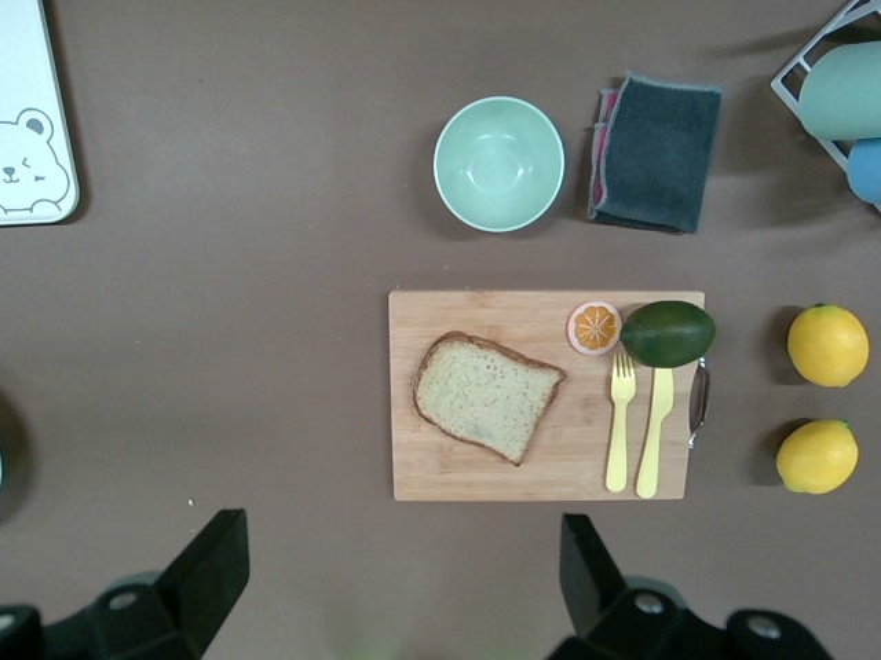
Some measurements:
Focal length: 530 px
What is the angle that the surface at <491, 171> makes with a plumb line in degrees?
85°
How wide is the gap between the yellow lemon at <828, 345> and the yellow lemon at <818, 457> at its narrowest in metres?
0.043m
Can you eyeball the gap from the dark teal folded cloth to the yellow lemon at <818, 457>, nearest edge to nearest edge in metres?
0.243m
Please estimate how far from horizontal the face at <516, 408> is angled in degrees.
7°
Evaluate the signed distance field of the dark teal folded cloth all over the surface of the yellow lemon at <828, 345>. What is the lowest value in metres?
0.142m
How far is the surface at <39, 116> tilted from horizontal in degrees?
1°
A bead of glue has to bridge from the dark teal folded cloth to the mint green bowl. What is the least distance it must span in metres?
0.035m
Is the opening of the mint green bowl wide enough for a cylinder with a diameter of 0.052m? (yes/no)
yes
